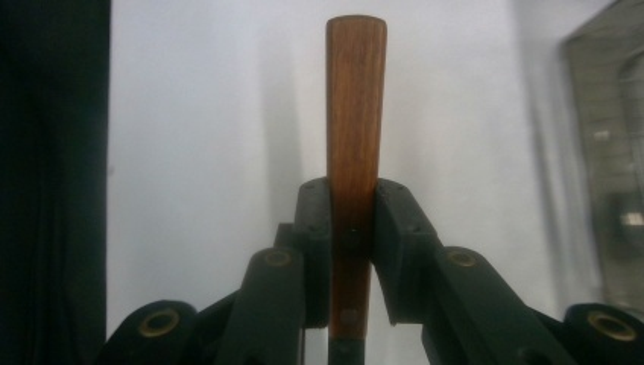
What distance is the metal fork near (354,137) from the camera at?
8.2 centimetres.

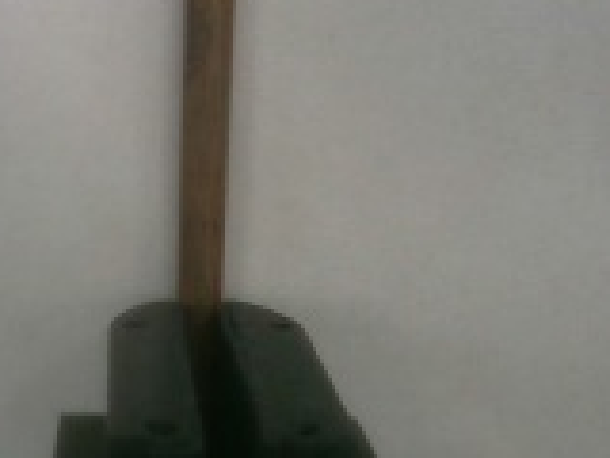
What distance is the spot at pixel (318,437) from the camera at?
7.0 centimetres.

